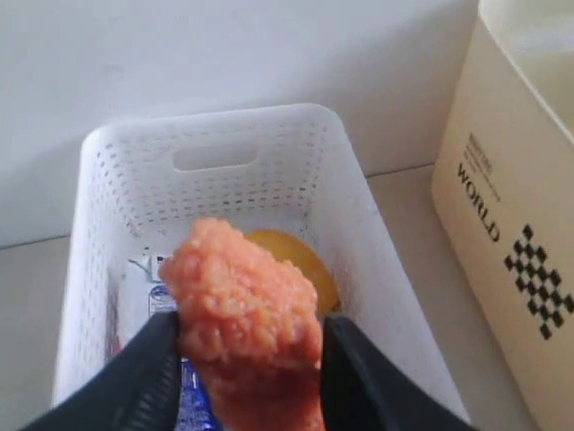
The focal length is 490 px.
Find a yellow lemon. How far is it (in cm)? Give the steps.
Pixel: (285, 246)
Opposite edges: (265, 229), (337, 305)
Span in the image = √((337 − 265)² + (305 − 229)²) = 105 px
Physical span ≈ 5.9 cm
Distance from the camera = focal length × physical span / span in the image = 490 × 5.9 / 105 = 27.5 cm
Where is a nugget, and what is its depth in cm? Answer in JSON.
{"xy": [247, 305], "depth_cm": 11.0}
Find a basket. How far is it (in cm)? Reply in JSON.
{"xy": [271, 166], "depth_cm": 31.9}
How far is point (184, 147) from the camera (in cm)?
29.7
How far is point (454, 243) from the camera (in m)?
0.319
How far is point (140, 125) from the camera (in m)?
0.282
